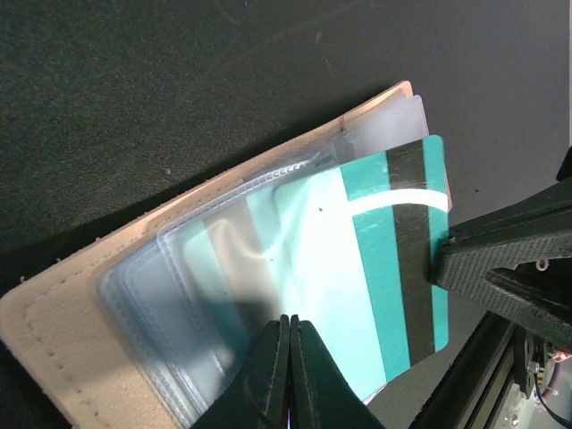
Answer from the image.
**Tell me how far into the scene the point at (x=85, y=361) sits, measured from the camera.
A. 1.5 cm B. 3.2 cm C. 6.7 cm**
C.

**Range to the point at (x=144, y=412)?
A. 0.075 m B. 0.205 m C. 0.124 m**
A.

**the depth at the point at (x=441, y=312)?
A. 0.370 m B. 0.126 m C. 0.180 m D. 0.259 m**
B.

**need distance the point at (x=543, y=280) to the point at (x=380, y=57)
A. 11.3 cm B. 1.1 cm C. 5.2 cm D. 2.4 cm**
A.

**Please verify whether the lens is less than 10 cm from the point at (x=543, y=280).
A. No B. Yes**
A.

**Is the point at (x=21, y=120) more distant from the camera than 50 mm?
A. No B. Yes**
B.

